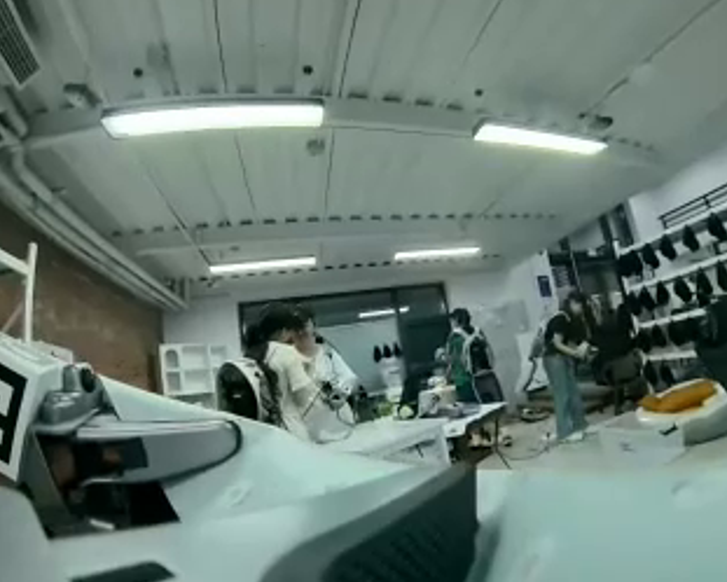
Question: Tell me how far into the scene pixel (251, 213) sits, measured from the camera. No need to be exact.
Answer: approximately 13 ft

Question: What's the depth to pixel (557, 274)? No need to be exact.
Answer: approximately 18 ft

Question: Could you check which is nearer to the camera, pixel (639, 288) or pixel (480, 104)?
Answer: pixel (480, 104)

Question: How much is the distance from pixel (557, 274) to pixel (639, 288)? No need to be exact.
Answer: approximately 9 ft

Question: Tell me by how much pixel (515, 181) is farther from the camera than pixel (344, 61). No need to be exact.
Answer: approximately 5 ft

